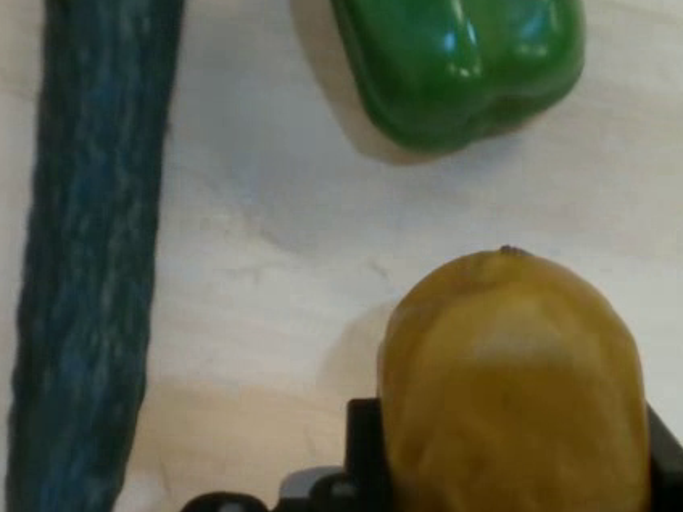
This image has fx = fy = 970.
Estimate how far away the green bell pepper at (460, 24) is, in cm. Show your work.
True size ≈ 6.7 cm
Edges: (337, 24), (583, 24)
Apparent size = 583 - 337 = 246 px
Distance = focal length · true size / apparent size = 970 · 6.7 / 246 = 26.4 cm
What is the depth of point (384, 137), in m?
0.303
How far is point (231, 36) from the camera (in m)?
0.313
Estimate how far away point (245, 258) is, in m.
0.302
